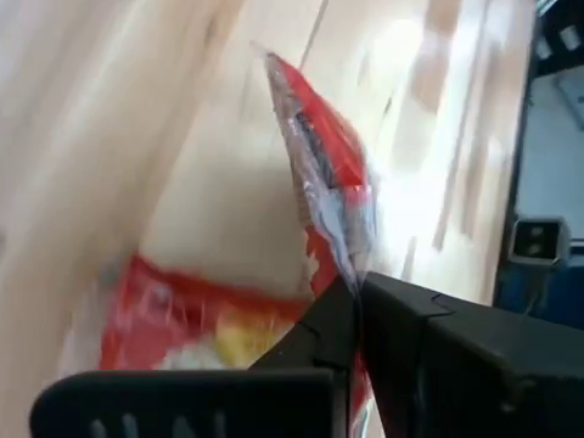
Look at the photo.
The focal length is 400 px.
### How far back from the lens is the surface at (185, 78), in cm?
18.9 cm

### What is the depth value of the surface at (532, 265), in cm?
37.2 cm

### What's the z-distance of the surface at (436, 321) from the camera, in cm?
6.1 cm

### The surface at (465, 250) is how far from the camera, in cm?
35.5 cm

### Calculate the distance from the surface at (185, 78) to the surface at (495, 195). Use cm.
35.0 cm

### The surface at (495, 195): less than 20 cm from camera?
No

